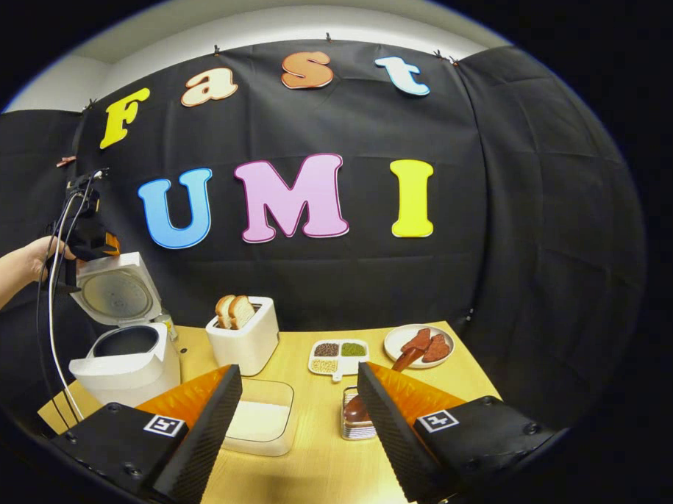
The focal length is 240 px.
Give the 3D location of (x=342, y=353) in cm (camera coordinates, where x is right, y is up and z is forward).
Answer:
(2.5, -31.0, 59.3)

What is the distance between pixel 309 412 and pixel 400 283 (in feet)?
2.00

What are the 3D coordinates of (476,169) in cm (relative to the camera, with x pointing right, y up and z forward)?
(60.9, 39.7, 82.5)

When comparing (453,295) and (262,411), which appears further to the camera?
(453,295)

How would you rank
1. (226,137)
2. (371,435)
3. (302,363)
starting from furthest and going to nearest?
(226,137)
(302,363)
(371,435)

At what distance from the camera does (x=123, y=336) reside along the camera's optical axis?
40.9 cm

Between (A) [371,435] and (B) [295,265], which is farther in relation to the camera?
(B) [295,265]

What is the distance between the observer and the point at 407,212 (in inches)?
32.24

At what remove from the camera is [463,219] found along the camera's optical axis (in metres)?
0.85

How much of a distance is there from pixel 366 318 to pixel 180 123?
1.12 m

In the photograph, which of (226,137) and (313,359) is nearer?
(313,359)

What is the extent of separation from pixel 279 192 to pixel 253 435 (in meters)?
0.77

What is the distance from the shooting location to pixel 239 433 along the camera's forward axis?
0.944 ft

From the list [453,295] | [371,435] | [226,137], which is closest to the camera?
[371,435]

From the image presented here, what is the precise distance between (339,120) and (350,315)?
813 mm

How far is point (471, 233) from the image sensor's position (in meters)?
0.87

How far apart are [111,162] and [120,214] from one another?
279mm

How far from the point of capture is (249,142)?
2.290 feet

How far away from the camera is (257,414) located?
1.137 ft

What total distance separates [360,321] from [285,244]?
43.3 cm

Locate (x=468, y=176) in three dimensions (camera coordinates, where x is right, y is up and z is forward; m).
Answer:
(0.555, 0.351, 0.826)

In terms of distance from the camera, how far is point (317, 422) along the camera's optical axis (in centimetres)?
35.2

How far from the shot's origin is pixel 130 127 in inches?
21.66
